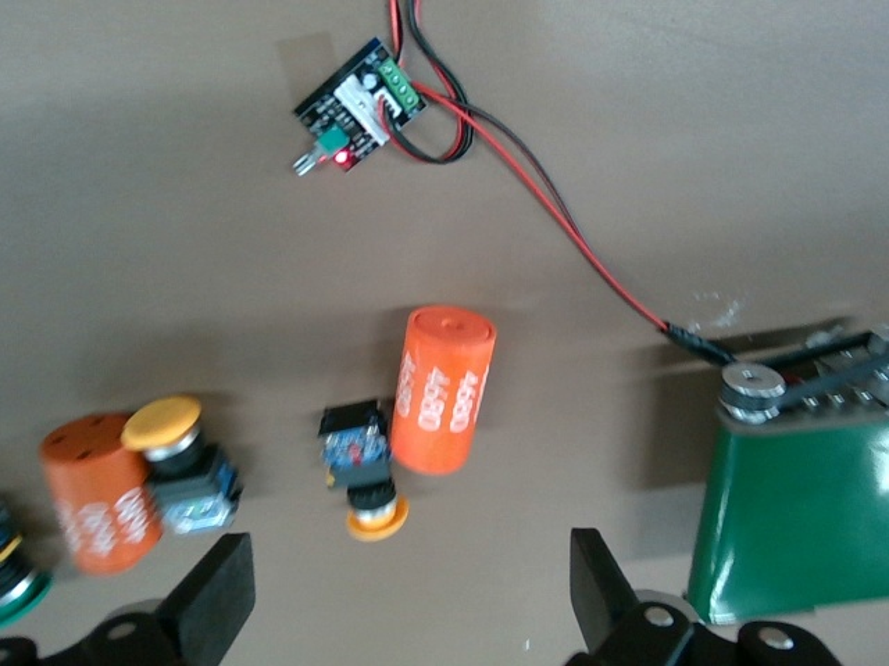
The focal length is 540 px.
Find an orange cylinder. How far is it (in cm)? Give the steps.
Position in the image: (442, 390)
Opposite edges: (428, 473), (455, 307)
Size in pixels = √((455 - 428)² + (473 - 307)²) = 168 px
True size ≈ 9.1 cm
Distance from the camera = focal length · true size / size in pixels = 540 · 9.1 / 168 = 29.2 cm
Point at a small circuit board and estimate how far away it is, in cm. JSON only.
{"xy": [354, 110], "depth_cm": 23.7}
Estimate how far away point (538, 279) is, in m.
0.294
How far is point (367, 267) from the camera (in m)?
0.281
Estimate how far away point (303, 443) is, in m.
0.329
